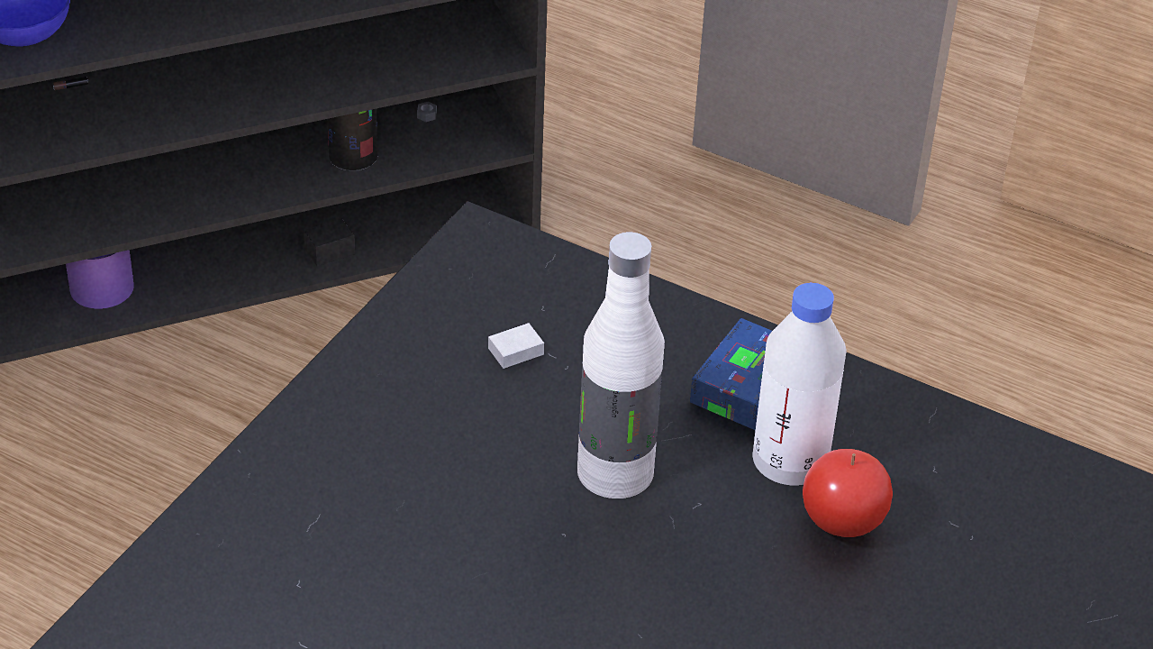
> Figure out whether point [754, 309] or the bottle at pixel [799, 388] is nearer the camera.
The bottle at pixel [799, 388], it seems.
> How far is the bottle at pixel [799, 388] to the block at pixel [516, 345]?
I'd say 0.27 m.
> Can you tell how far point [251, 108] is from the camera?
Approximately 2.94 m.
> What distance is point [506, 351] from the camera at?
Roughly 1.86 m from the viewpoint.
